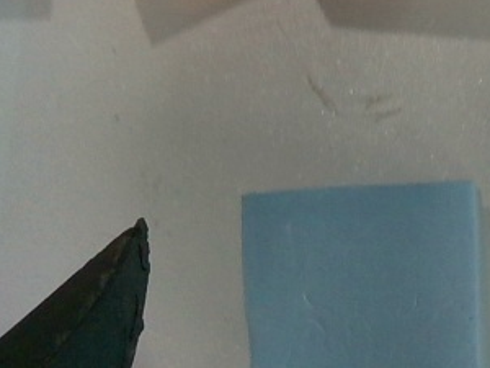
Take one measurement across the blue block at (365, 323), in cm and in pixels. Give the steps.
Physical span: about 5.6 cm
Endpoints: (249, 330), (482, 317)
Span in the image = sqrt((482 - 249)^2 + (330 - 317)^2) = 233 px
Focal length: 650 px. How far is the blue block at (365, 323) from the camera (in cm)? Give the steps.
Depth = focal length * physical span / span in the image = 650 * 5.6 / 233 = 15.6 cm
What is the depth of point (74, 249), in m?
0.252
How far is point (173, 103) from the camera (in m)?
0.253
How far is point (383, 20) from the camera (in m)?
0.239
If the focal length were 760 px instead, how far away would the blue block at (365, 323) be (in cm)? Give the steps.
Depth = focal length * physical span / span in the image = 760 * 5.6 / 233 = 18.3 cm
